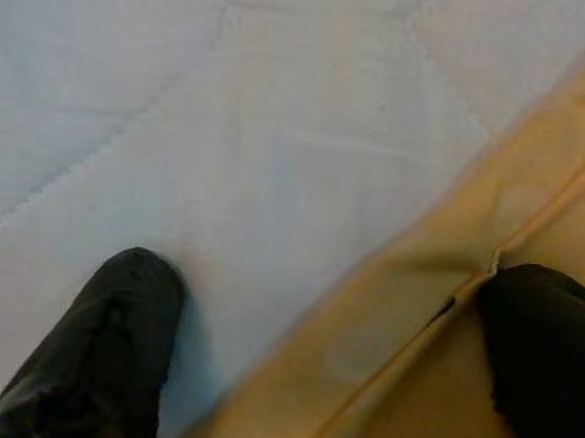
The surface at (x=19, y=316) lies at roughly 0.10 meters from the camera.
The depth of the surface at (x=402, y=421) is 0.09 meters.
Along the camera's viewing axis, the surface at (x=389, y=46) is 0.10 meters out.
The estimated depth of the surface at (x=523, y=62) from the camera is 0.10 meters.
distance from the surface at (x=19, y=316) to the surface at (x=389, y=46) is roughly 0.09 meters
